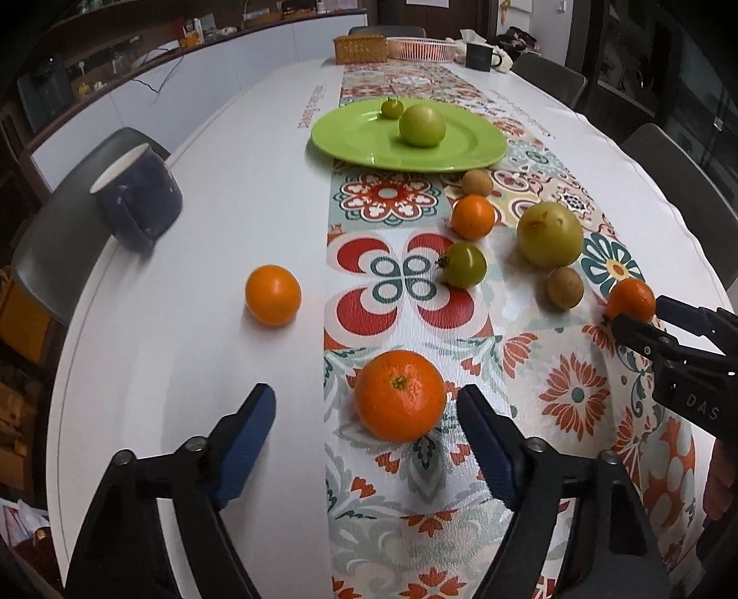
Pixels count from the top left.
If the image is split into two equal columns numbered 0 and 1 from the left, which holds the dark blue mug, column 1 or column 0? column 0
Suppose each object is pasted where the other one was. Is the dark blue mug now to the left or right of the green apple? right
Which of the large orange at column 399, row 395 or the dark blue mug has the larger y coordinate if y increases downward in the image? the large orange
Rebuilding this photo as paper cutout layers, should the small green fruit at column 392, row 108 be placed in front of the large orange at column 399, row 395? no
